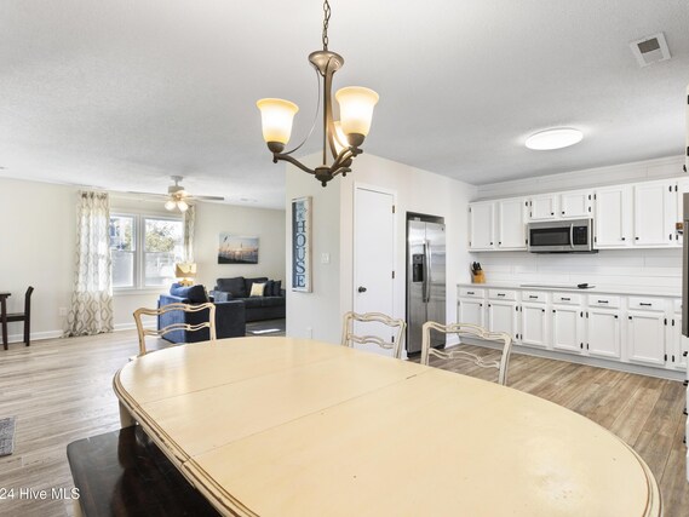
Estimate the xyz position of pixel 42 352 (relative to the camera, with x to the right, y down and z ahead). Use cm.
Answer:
(-400, 126, 511)

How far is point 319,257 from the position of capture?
13.6 ft

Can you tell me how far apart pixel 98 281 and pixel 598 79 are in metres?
7.23

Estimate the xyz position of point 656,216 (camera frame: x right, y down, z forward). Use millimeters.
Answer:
(3451, -467, 3970)

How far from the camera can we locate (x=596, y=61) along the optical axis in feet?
7.21

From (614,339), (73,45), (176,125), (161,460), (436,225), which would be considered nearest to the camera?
(161,460)

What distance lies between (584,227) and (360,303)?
290cm

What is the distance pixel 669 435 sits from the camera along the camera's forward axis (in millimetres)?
2515

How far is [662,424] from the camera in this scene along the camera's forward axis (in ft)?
8.83

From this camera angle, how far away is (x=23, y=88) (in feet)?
8.90

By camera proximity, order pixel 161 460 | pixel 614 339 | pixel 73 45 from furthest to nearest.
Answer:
pixel 614 339, pixel 73 45, pixel 161 460

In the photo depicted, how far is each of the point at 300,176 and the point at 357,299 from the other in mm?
1556

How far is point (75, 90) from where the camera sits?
2.72 m

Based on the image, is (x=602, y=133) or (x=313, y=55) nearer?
(x=313, y=55)

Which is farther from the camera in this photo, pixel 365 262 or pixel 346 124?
pixel 365 262

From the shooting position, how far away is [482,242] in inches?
215

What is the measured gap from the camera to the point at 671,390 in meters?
3.42

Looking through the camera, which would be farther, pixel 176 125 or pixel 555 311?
pixel 555 311

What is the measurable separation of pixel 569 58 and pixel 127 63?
2703 millimetres

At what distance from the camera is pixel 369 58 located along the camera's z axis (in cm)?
222

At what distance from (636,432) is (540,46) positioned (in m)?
2.67

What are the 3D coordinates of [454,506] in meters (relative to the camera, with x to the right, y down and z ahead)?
(0.20, 0.46, 0.68)

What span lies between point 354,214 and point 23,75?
2760 mm
